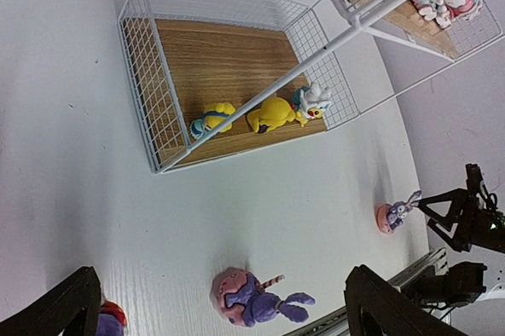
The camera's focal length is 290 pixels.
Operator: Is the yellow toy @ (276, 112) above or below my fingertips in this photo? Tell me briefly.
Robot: In the photo, the yellow toy @ (276, 112) is above the fingertips.
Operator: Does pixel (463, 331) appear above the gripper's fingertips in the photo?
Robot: No.
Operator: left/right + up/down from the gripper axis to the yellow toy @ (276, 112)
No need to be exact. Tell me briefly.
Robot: It's 6 cm to the right and 3 cm down.
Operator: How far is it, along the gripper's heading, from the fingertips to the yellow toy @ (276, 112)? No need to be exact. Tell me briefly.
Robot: Approx. 25 cm.
